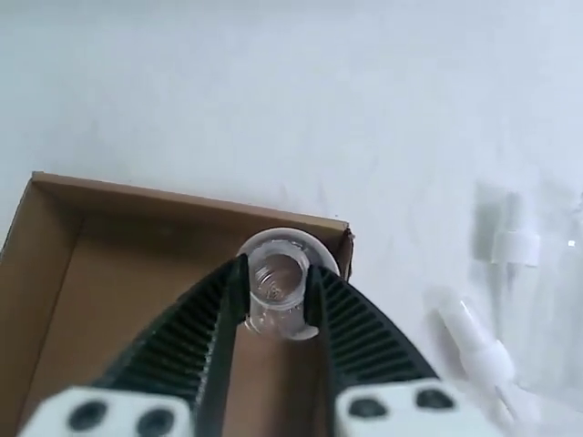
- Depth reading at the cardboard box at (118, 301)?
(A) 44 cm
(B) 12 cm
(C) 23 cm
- (C) 23 cm
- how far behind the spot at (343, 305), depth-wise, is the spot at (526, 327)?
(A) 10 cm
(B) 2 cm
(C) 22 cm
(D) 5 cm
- (A) 10 cm
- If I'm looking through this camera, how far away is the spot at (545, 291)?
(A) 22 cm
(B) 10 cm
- (A) 22 cm
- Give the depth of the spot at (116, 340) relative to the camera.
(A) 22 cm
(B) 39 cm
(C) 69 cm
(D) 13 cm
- (A) 22 cm
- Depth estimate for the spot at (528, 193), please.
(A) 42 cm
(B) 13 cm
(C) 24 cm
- (C) 24 cm
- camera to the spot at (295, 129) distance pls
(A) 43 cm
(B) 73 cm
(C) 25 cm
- (C) 25 cm
